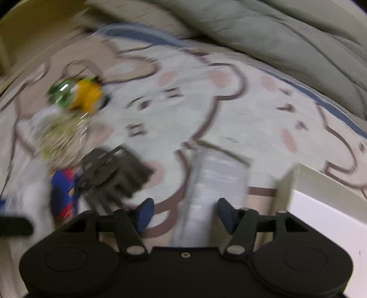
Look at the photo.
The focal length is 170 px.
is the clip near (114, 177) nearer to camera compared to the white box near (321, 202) yes
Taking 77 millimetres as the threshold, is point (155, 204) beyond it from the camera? yes
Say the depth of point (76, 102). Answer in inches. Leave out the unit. 8.5
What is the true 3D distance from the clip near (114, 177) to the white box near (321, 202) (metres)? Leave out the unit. 0.271
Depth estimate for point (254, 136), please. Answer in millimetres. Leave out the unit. 245
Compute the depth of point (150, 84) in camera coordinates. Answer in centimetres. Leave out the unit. 29.7
